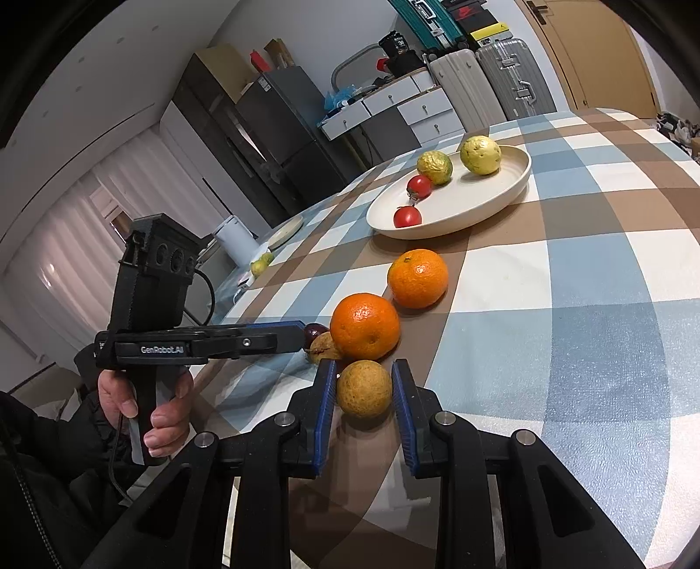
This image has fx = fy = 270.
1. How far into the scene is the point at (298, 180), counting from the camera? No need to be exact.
Around 2.3 metres.
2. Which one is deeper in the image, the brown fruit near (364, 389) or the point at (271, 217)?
The point at (271, 217).
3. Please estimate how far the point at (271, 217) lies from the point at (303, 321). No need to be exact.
Around 3.0 metres.
